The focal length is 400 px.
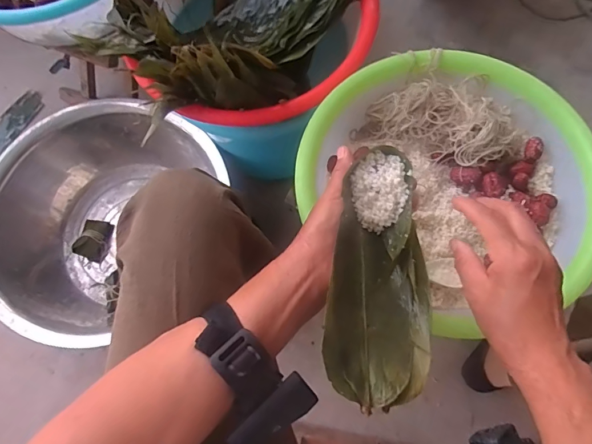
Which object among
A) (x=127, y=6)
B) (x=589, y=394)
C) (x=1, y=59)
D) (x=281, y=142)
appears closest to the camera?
(x=589, y=394)

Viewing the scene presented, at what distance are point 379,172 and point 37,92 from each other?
37.56 inches

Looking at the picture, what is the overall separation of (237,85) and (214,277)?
267 mm

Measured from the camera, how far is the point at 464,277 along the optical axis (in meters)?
0.327

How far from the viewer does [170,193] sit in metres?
0.342

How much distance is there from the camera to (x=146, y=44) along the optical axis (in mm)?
553

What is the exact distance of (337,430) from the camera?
731 millimetres

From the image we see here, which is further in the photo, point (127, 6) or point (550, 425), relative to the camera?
point (127, 6)

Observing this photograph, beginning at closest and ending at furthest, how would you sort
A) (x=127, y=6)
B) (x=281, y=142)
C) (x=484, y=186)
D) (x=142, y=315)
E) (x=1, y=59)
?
(x=142, y=315) < (x=484, y=186) < (x=127, y=6) < (x=281, y=142) < (x=1, y=59)

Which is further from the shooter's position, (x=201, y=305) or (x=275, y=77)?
(x=275, y=77)

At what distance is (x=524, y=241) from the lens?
301 millimetres

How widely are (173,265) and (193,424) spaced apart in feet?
0.401

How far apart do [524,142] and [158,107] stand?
500 mm

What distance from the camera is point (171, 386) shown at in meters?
0.271

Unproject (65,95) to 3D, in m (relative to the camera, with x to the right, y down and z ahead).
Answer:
(-0.562, -0.311, 0.990)

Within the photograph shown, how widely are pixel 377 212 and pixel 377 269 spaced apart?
54mm

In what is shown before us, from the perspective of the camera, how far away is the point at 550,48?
0.967 meters

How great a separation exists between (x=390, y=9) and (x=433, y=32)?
12.6 cm

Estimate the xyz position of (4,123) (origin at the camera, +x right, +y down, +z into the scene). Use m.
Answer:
(-0.708, -0.240, 0.990)

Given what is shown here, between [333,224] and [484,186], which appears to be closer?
[333,224]

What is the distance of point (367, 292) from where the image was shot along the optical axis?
33.5 centimetres

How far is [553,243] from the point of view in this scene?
0.499m

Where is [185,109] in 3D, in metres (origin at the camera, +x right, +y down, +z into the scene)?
(-0.148, -0.151, 0.536)
